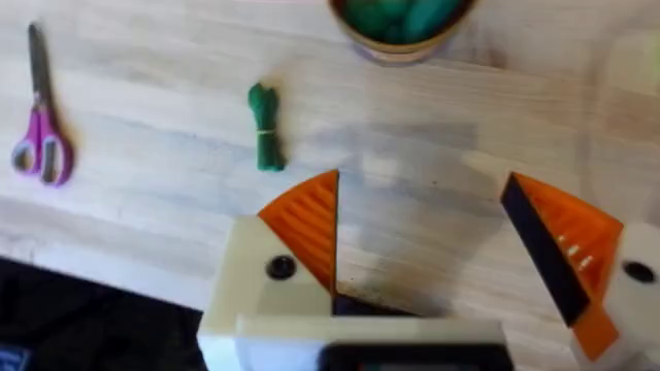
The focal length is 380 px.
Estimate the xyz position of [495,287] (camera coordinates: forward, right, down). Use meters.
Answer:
(0.412, 0.184, 0.107)

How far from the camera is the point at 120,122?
0.471 metres

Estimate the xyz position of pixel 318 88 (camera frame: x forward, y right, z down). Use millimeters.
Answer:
(440, -11, -119)

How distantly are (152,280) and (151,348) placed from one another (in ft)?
3.253

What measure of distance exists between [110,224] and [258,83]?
25.7cm

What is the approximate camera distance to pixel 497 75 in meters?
0.413

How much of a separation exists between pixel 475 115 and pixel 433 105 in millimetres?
47

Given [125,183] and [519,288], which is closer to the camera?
[519,288]

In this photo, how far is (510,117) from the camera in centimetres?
41.0

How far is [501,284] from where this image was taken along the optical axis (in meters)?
0.411

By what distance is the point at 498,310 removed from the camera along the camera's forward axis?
411 mm

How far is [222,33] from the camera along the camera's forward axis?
0.458 meters

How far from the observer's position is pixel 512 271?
0.409m

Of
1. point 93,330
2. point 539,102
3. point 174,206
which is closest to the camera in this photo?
point 539,102

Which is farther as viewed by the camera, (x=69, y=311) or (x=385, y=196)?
(x=69, y=311)

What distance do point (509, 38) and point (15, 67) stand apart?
2.005ft

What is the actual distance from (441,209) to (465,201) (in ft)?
0.089

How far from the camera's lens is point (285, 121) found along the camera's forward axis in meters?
0.443

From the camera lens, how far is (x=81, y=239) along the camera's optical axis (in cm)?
47.8

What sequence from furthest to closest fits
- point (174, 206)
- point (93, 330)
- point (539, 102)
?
point (93, 330), point (174, 206), point (539, 102)

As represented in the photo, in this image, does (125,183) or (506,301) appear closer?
(506,301)

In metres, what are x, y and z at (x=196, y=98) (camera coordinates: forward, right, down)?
(0.459, -0.160, -0.111)

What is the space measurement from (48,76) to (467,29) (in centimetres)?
52.0
